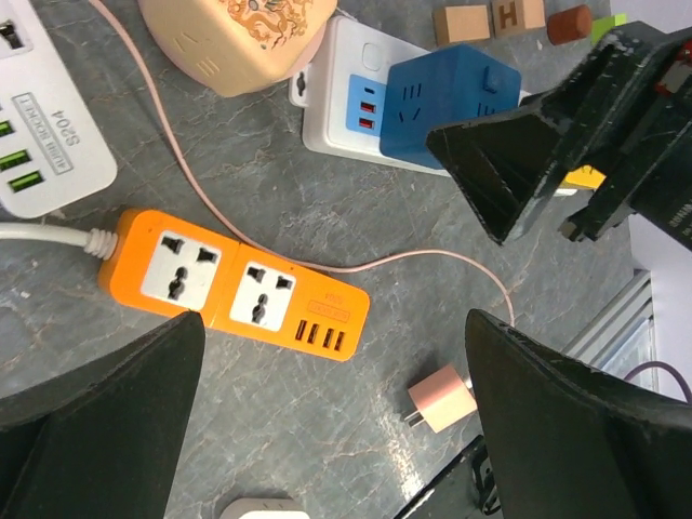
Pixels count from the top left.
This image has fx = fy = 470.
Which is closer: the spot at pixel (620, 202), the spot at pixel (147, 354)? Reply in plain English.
Closer: the spot at pixel (147, 354)

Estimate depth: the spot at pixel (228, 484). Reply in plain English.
I'd estimate 301 millimeters.

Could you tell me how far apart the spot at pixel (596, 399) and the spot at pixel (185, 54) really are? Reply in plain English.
About 216 millimeters.

